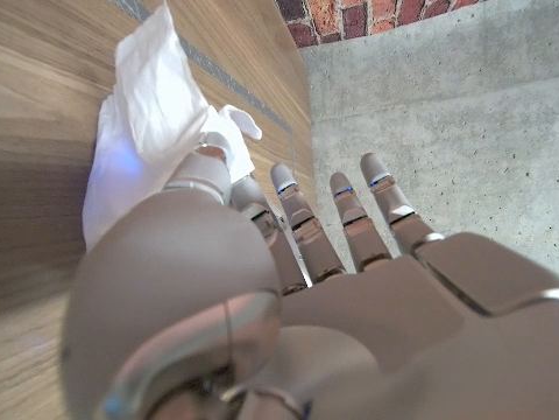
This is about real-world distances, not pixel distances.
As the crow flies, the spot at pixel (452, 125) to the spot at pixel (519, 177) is 217 millimetres.
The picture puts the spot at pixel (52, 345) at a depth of 159 millimetres.
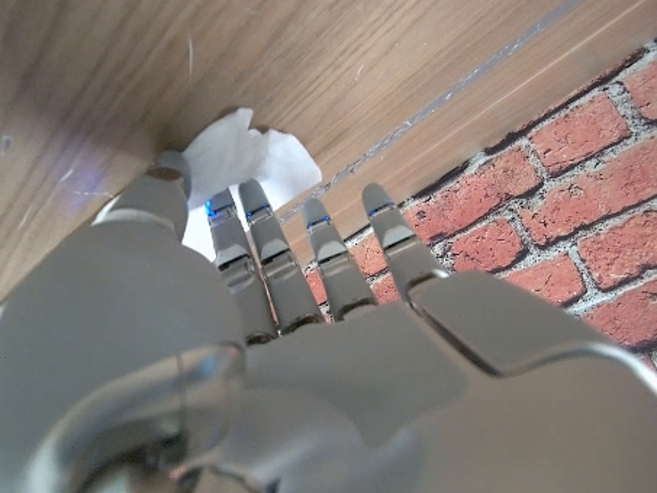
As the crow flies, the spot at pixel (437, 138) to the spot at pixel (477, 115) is 42 millimetres.
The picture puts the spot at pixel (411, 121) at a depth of 253 millimetres.
